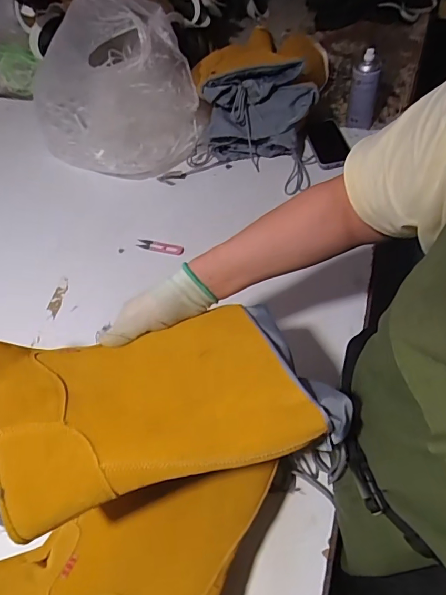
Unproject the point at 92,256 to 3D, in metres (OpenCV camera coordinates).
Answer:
(-0.266, -0.083, 0.859)

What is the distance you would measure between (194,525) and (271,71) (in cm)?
84.4

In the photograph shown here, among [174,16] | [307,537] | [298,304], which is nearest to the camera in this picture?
[307,537]

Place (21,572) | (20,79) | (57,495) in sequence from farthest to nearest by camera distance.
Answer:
(20,79), (21,572), (57,495)

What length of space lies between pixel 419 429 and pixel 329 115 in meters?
1.05

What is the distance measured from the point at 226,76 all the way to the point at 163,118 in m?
0.17

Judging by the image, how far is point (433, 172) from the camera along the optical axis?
320mm

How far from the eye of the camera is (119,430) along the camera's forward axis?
13.99 inches

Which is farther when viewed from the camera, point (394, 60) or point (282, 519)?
point (394, 60)

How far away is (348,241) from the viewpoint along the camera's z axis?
1.530ft

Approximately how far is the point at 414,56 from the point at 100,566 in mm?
1459

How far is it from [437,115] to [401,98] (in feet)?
3.09

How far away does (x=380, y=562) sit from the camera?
466 millimetres

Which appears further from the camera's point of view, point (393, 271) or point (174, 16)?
point (174, 16)

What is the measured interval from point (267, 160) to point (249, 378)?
68.6 centimetres

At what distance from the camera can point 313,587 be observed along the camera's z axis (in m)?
0.53

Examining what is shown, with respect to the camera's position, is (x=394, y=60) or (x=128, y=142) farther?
(x=394, y=60)

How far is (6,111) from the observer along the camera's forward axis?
116.4cm

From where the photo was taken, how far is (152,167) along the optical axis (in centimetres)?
94.0

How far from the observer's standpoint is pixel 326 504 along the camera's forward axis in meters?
0.57

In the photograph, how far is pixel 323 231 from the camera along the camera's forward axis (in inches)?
17.95

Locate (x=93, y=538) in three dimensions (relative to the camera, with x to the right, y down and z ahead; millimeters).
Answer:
(-140, 260, 457)

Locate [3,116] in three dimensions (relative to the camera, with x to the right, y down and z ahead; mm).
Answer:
(-602, -495, 1156)
